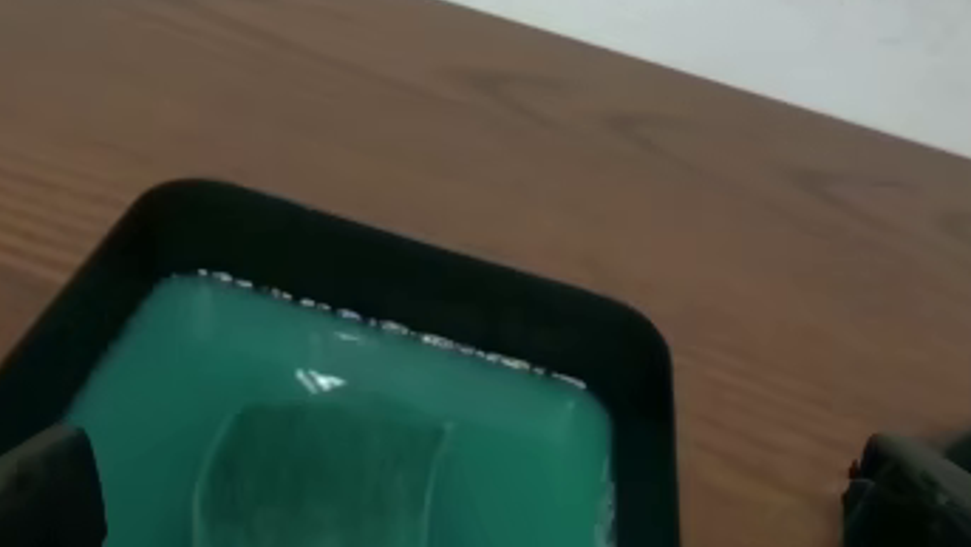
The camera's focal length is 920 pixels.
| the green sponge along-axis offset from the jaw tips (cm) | 12.1 |
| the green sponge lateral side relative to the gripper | left |
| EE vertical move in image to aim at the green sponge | down |
